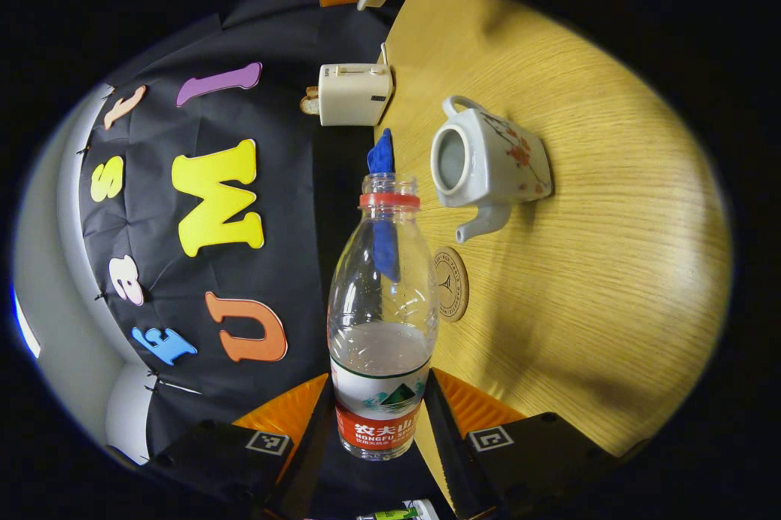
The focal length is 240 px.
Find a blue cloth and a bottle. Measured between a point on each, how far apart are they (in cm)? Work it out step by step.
Blue cloth: pixel (385, 234), depth ≈ 10.5 cm
Bottle: pixel (381, 313), depth ≈ 10.0 cm
Gap across the image ≈ 3.9 cm
Depth gap = 10.5 - 10.0 = 0.5 cm
Straight-line distance = √(gap across the image² + depth gap²) = √(3.9² + 0.5²) = 3.9 cm
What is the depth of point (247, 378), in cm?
74.8
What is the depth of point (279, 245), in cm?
62.1
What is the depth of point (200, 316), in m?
0.669
